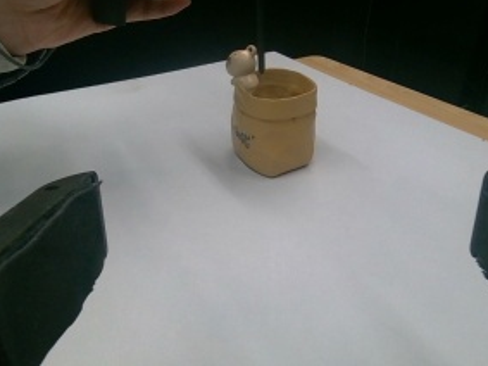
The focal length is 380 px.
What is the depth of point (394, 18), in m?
1.368
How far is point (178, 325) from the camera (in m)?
0.215
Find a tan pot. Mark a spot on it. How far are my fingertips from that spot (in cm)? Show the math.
Where the fingertips would meet: at (282, 180), depth ≈ 11.2 cm
Tan pot: at (273, 118), depth ≈ 30.9 cm
Forward = object depth - fingertip depth = 30.9 - 11.2 = 19.7 cm
Right of the fingertips ≈ 0.8 cm
Down from the fingertips ≈ -4.0 cm
Distance = √(forward² + right² + down²) = √(19.7² + 0.8² + (-4.0)²) = 20.1 cm
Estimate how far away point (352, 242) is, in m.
0.271
